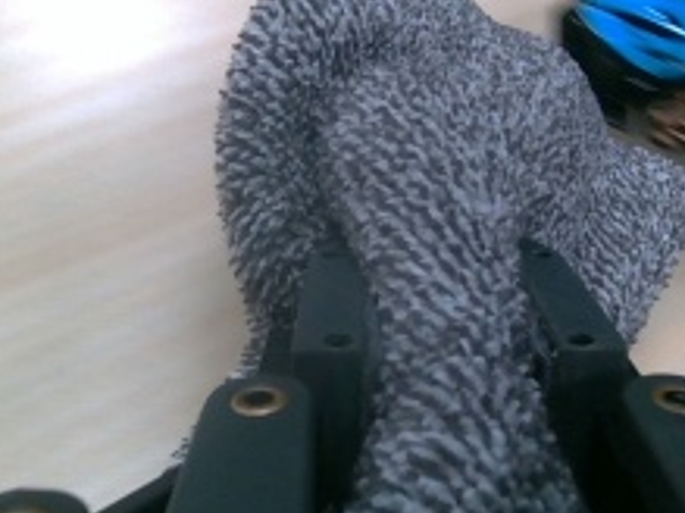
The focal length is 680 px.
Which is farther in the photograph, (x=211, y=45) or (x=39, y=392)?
(x=211, y=45)

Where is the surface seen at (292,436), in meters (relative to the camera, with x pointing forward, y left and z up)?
(0.065, 0.005, -0.017)

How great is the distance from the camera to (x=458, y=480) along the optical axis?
6.8 centimetres

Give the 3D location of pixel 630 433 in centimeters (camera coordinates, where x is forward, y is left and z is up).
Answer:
(6.7, -2.9, -1.8)

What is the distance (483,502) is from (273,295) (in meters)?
0.05

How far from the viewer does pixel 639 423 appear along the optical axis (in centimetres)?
6.6

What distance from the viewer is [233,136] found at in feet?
0.38

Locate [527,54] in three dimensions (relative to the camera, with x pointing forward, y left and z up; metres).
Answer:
(0.138, -0.038, 0.042)

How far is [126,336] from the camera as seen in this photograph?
0.15 meters

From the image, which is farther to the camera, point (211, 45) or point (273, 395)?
point (211, 45)

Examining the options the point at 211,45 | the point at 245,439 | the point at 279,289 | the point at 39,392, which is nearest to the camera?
the point at 245,439

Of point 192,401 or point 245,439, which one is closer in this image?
point 245,439

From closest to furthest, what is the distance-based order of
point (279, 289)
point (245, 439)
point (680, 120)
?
1. point (245, 439)
2. point (279, 289)
3. point (680, 120)

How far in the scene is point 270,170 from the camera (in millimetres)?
112

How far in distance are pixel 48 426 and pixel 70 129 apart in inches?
3.26

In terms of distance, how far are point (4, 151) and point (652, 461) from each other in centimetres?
16.9

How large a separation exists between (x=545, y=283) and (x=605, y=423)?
2.0 cm

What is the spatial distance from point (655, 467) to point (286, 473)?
0.03 metres

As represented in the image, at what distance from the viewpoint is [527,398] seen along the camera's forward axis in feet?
0.25

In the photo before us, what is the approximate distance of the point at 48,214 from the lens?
0.553ft

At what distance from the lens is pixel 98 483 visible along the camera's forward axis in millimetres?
137

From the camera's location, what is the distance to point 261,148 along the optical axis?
0.11 meters
